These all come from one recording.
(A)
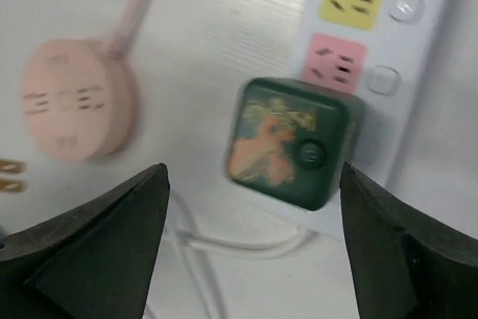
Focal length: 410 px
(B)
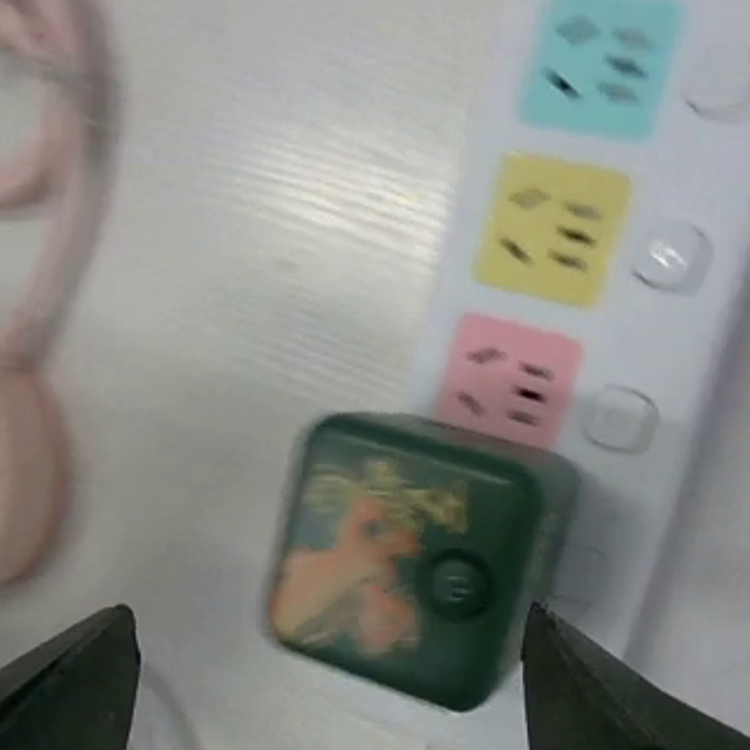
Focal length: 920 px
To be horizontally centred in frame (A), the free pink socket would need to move left.
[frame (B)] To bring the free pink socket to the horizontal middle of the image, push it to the left.
